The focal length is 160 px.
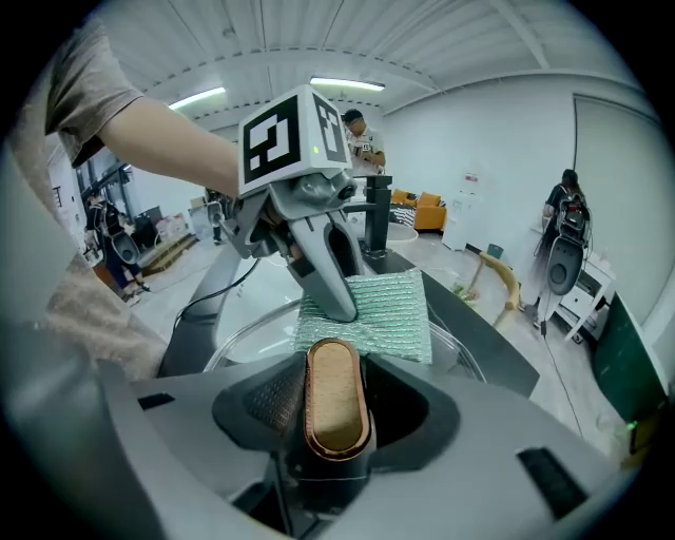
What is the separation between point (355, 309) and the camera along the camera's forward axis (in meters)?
0.141

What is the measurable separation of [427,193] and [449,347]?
3382 millimetres

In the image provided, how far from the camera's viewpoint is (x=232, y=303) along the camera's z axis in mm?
267

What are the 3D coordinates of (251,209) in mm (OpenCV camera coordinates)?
(-63, -49, 104)

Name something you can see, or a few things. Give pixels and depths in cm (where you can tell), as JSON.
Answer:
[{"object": "glass", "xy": [248, 343]}, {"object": "cloth", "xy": [378, 312], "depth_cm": 13.8}]

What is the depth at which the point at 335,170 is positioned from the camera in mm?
118

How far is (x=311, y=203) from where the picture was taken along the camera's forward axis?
120 millimetres

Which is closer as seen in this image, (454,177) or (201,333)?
(201,333)

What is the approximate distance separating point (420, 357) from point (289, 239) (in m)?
0.144

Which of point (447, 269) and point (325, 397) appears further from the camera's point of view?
point (447, 269)

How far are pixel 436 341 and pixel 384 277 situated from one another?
11.5cm

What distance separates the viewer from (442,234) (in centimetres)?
268.1

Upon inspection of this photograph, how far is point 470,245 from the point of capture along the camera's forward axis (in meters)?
2.112

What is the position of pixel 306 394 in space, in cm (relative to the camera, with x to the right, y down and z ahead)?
(-2.0, 7.8, 8.9)

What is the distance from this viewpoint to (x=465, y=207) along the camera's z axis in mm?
1775

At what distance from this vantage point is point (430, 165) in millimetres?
2411

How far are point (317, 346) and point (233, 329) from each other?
18.8 cm
